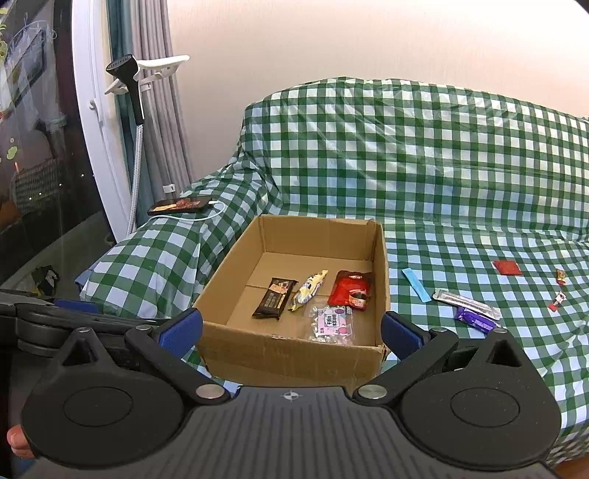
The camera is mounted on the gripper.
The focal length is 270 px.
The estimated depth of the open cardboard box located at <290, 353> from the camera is 34.1 cm.
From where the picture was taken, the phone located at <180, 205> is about 63.0 cm away.
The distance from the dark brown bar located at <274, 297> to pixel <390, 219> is 47.5 cm.
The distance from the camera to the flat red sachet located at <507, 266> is 56.1 cm.
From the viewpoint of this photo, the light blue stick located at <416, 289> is 56.1 cm away.
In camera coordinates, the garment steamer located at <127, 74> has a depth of 63.8 cm.
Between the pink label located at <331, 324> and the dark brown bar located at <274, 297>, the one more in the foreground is the pink label.
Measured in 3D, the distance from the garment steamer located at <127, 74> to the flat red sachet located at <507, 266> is 125.7 cm.
